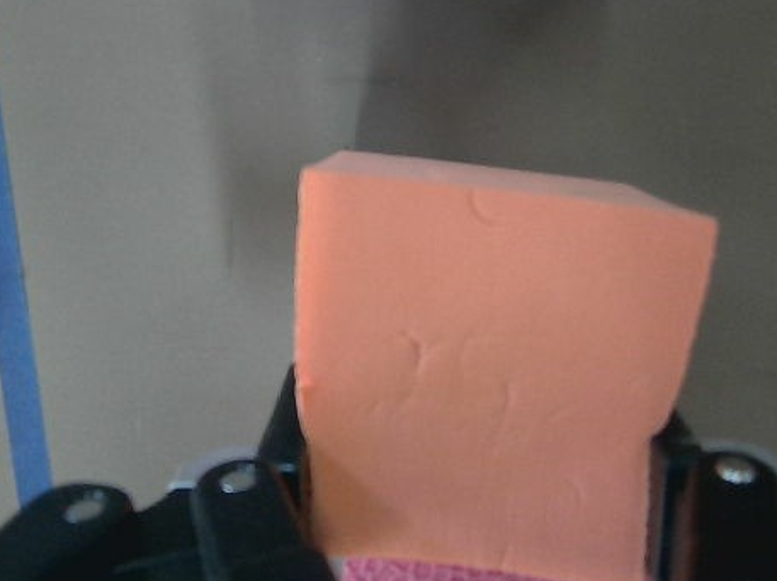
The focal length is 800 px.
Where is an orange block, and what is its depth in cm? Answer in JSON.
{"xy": [495, 325], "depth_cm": 12.2}
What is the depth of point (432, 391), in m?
0.12
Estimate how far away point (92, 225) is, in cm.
20.4
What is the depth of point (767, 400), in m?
0.21
